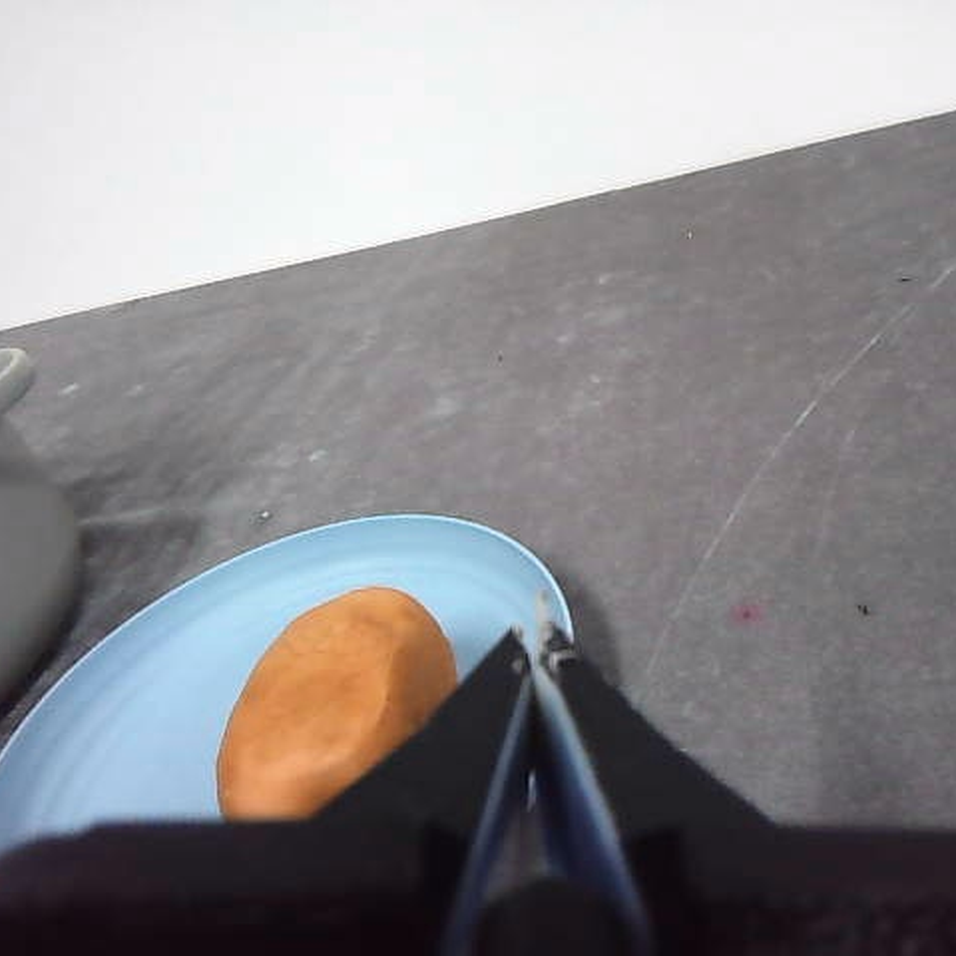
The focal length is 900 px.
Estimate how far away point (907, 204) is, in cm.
55.1
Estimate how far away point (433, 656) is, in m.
0.268
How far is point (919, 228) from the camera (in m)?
0.518
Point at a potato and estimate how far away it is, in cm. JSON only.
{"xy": [357, 672], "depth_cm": 24.5}
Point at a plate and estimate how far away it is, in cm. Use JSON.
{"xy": [118, 745], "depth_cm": 31.7}
